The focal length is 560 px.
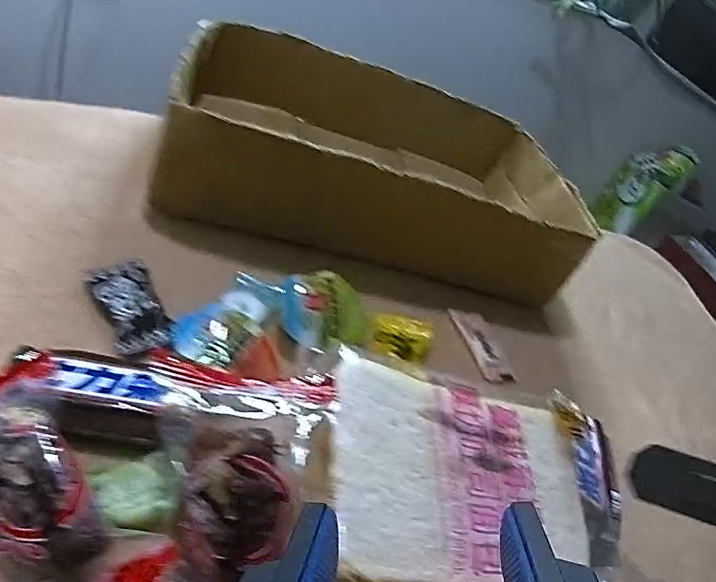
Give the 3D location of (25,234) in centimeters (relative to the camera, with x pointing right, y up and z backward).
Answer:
(-15.8, 3.2, -23.2)

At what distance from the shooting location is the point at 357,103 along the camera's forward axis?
41.4 centimetres

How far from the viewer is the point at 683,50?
5.366 feet

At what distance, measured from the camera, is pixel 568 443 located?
0.20 m

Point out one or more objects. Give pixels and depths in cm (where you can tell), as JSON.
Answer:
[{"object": "clear pack", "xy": [116, 488]}, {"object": "bread bag", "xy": [443, 488], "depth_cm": 16.9}]

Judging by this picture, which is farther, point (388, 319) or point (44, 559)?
point (388, 319)

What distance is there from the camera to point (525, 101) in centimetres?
86.2

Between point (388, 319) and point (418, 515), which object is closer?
point (418, 515)

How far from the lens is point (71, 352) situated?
177 millimetres

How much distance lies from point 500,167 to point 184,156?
28.4 cm

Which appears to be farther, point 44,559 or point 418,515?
point 418,515

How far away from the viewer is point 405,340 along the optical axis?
269 mm

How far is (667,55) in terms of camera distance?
5.406 feet

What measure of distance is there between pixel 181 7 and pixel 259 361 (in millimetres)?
629

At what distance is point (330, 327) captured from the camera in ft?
0.81

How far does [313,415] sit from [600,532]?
144 millimetres

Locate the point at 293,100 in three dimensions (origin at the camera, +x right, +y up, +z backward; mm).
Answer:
(-51, 145, -405)

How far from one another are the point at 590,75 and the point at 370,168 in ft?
2.50
